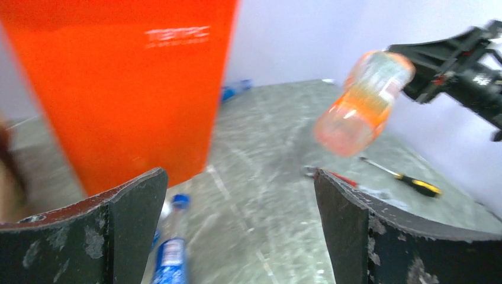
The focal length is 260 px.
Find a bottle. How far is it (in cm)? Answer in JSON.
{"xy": [349, 126], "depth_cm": 30.3}
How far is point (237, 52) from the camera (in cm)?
74.5
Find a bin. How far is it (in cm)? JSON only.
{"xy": [121, 59], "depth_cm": 28.3}
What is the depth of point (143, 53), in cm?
29.4
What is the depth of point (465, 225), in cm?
59.1
